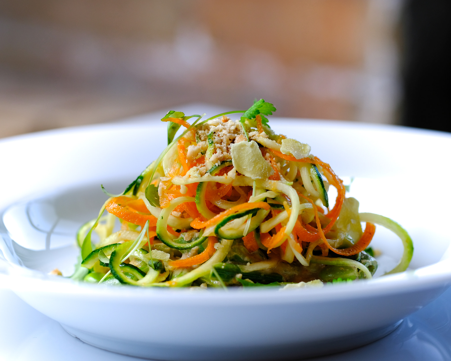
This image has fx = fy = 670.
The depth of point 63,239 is 37 cm.
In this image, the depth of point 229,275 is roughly 27 cm.
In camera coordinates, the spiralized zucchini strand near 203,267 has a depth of 27 cm.
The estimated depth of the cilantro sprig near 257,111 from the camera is 29 cm.
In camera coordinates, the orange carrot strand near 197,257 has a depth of 27 cm.
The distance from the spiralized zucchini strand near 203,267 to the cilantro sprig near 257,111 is 7 cm.
